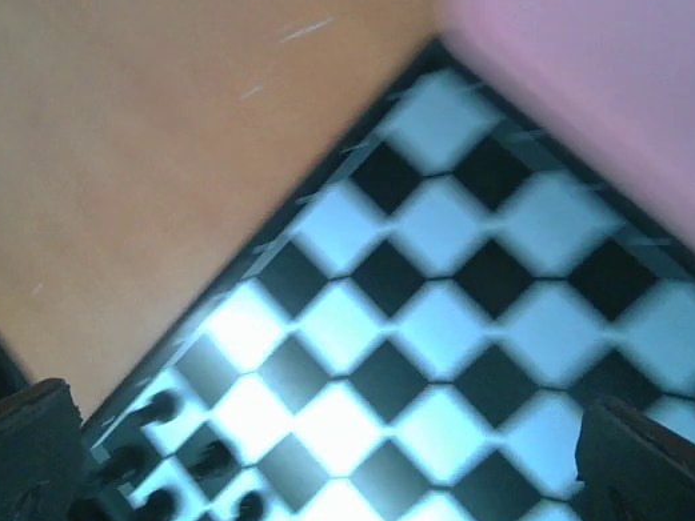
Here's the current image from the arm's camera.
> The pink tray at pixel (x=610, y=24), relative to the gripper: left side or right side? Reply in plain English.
Relative to the end effector, the pink tray at pixel (x=610, y=24) falls on the right.
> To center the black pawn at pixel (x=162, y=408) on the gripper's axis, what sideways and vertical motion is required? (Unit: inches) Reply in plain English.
The alignment correction needed for the black pawn at pixel (x=162, y=408) in gripper coordinates is 3.4in left and 4.8in down.
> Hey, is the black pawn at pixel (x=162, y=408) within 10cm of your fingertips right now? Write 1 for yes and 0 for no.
0
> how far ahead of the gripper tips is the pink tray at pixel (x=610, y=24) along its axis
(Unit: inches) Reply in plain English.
For the fingertips to be even with the pink tray at pixel (x=610, y=24), the arm must advance 6.6in.
